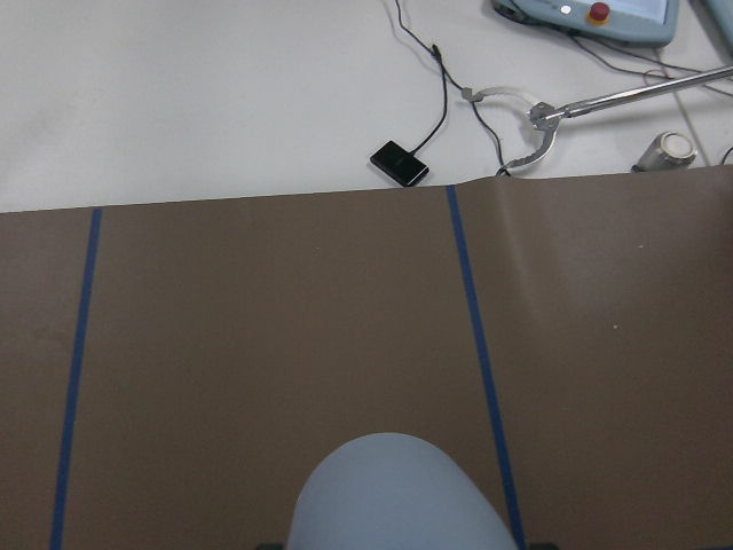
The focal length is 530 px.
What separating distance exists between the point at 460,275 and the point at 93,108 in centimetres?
59.9

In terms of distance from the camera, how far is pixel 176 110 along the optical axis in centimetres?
78.1

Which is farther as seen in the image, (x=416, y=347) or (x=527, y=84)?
(x=527, y=84)

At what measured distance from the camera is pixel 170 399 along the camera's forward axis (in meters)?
0.508

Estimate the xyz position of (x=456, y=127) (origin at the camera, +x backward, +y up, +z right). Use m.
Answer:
(-0.776, 0.218, 0.131)

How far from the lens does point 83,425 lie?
49.7 cm

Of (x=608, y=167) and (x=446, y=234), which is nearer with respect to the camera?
(x=446, y=234)

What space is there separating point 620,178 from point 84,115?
0.734m

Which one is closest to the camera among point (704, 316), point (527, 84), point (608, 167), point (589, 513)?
point (589, 513)

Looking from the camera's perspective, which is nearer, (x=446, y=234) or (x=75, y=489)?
(x=75, y=489)

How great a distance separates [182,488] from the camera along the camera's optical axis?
1.560 feet

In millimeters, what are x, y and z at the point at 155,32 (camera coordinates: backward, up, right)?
(-846, 390, -337)

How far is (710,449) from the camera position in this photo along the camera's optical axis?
493 millimetres

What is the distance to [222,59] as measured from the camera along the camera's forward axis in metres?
0.825

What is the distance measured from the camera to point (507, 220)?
594 millimetres

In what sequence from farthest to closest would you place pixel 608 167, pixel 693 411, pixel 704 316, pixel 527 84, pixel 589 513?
1. pixel 527 84
2. pixel 608 167
3. pixel 704 316
4. pixel 693 411
5. pixel 589 513

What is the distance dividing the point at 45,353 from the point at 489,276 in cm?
45.7

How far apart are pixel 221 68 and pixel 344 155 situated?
25.1cm

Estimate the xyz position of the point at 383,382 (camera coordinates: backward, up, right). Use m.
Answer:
(-0.517, -0.102, 0.016)

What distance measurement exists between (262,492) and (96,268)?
293 mm

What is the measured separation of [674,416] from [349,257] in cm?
35.4

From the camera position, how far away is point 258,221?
590 mm

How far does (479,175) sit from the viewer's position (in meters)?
0.742
